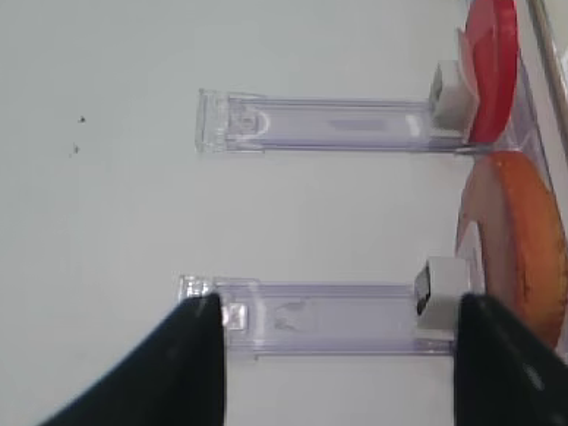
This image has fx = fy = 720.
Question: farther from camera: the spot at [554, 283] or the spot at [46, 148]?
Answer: Depth comparison of the spot at [554, 283] and the spot at [46, 148]: the farther is the spot at [46, 148].

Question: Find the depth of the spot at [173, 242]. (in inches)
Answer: In camera coordinates, the spot at [173, 242] has a depth of 13.8 inches.

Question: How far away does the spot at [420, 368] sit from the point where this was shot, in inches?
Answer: Along the camera's viewing axis, the spot at [420, 368] is 12.3 inches out.

